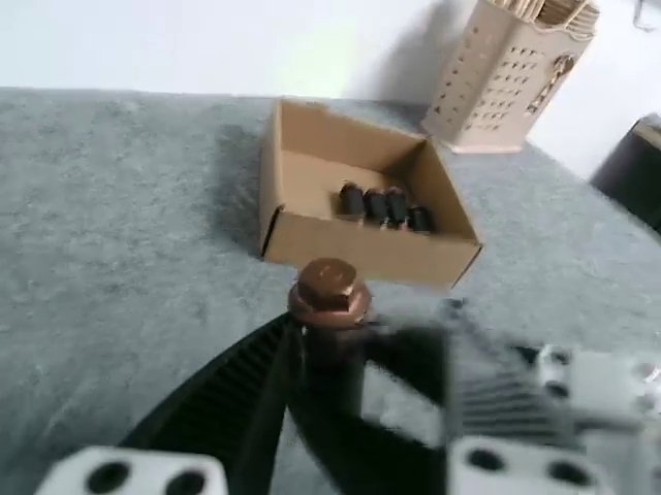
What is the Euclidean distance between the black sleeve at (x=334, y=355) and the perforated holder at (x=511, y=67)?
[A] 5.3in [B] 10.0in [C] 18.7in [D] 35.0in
[C] 18.7in
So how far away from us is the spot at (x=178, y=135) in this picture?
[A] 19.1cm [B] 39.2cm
[B] 39.2cm
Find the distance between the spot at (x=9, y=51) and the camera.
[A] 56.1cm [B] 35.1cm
[B] 35.1cm
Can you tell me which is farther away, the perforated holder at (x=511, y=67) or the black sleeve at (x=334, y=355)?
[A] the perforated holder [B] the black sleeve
[A] the perforated holder
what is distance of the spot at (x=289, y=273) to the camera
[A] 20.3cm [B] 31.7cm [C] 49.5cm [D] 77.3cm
[B] 31.7cm
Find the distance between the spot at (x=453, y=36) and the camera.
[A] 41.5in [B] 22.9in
[B] 22.9in
